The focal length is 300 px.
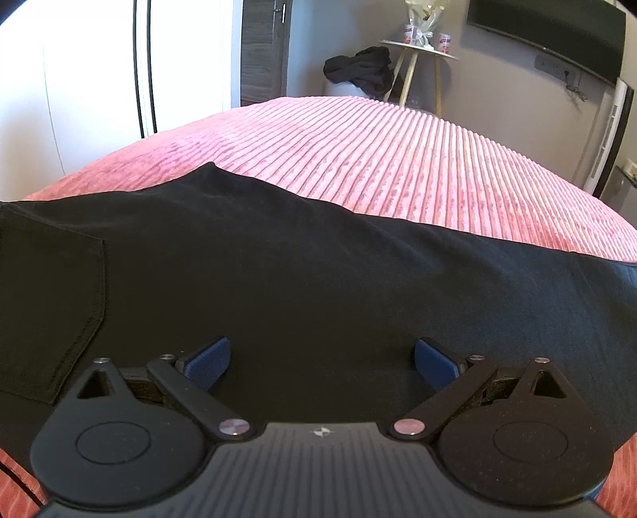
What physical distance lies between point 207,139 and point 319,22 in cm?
243.7

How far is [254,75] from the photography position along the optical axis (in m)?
2.52

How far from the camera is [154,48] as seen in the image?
33.71 inches

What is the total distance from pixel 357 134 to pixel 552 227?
0.33 m

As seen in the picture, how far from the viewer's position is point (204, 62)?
1079 mm

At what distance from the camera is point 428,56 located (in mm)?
1526

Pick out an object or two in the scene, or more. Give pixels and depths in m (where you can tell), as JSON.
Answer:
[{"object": "wall-mounted screen", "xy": [549, 36]}, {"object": "pink ribbed bedspread", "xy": [398, 159], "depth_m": 0.394}, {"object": "bed stand white wardrobe doors", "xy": [99, 80], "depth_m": 0.754}, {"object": "back pocket", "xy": [47, 311]}, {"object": "small round side table", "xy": [415, 51], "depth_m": 1.341}]

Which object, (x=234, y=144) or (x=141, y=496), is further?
(x=234, y=144)

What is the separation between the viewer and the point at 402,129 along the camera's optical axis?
50.5 centimetres

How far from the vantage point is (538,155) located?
1.45 m

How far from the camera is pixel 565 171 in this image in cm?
136.9

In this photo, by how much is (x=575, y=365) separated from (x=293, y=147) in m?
0.41

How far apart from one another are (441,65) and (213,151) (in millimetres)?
1957

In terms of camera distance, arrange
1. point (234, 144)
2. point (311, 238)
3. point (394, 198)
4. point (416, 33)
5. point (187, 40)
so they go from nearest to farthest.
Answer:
point (311, 238) < point (394, 198) < point (234, 144) < point (187, 40) < point (416, 33)

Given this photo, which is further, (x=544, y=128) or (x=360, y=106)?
(x=544, y=128)

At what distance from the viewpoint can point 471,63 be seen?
1.42 m

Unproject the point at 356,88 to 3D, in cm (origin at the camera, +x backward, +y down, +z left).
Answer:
(-168.3, -121.1, -22.5)

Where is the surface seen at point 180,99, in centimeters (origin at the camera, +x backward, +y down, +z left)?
(-109.6, -80.1, 64.0)
